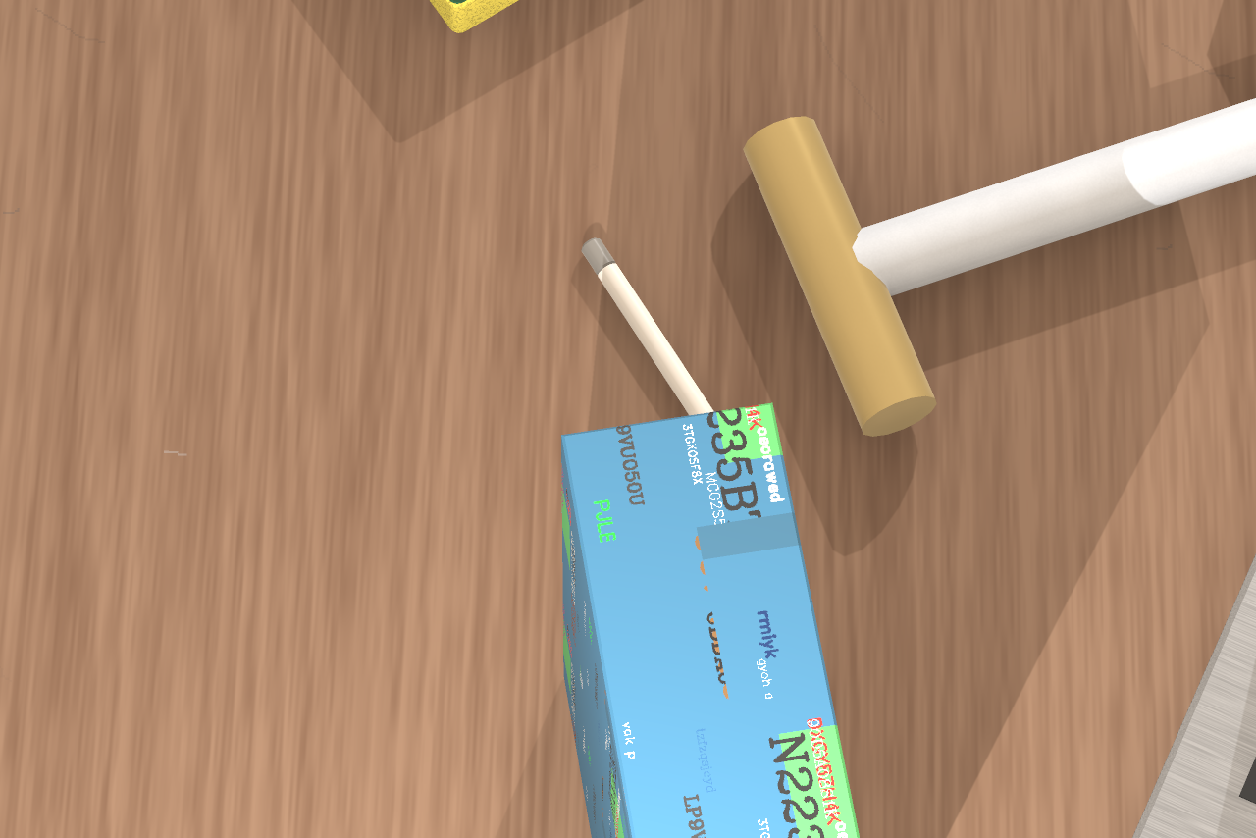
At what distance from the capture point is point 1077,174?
1247mm

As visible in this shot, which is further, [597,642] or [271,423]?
[271,423]

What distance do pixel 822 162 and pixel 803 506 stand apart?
0.388 ft

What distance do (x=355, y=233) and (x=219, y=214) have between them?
0.155ft

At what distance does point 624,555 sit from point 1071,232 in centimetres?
31.1

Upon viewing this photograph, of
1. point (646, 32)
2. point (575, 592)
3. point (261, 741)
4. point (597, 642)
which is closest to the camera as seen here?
point (597, 642)

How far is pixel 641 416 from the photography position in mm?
1238

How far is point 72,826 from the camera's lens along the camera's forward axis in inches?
46.49

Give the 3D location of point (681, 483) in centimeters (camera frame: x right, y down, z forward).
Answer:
(1.5, 1.8, 100.6)

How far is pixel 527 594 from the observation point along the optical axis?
3.980 ft

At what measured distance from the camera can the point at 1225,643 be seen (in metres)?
1.197

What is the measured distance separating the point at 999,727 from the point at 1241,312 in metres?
0.173

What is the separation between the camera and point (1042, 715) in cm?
119.9

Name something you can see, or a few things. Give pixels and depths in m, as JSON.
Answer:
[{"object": "hammer", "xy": [960, 235], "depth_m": 1.238}]

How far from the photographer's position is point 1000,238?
124.2 centimetres

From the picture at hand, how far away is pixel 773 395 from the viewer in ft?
4.073

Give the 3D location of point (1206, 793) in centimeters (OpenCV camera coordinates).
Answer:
(18.5, 11.9, 117.7)

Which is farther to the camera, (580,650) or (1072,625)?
(1072,625)
